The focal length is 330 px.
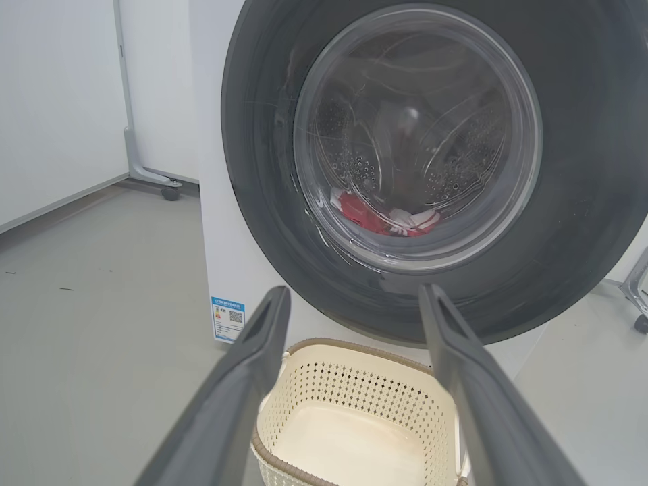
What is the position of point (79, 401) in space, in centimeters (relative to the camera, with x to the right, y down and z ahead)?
(-39.9, 26.1, 54.5)

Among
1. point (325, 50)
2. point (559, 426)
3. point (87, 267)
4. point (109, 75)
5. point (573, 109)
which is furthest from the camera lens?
point (109, 75)

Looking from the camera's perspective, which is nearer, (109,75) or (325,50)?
(325,50)

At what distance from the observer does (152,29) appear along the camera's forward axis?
101.0 centimetres

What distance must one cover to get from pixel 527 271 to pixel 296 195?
1.058 ft

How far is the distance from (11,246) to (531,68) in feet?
3.852

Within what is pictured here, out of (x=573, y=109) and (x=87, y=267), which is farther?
(x=87, y=267)

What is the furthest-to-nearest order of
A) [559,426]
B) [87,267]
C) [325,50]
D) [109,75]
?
[109,75] → [87,267] → [559,426] → [325,50]

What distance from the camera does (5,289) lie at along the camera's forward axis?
0.745m

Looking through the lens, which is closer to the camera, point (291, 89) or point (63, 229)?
point (291, 89)

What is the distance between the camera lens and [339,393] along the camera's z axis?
1.878 feet

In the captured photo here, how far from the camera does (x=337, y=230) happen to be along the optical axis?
1.608ft

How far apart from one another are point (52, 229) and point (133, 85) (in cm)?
51.1

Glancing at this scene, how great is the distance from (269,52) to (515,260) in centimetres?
39.2

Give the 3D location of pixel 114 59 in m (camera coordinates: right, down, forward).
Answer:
(-0.626, -0.550, 1.040)

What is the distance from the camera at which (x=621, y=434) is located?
1.935ft

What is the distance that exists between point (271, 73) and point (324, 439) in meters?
0.546

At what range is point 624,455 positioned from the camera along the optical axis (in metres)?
0.550

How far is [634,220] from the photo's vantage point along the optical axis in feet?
0.871

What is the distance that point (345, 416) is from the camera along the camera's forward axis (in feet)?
1.863

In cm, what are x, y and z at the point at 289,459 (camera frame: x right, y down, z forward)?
(-5.2, 33.3, 49.2)

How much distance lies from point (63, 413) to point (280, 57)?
62.0 centimetres

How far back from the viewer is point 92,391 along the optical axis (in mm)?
564
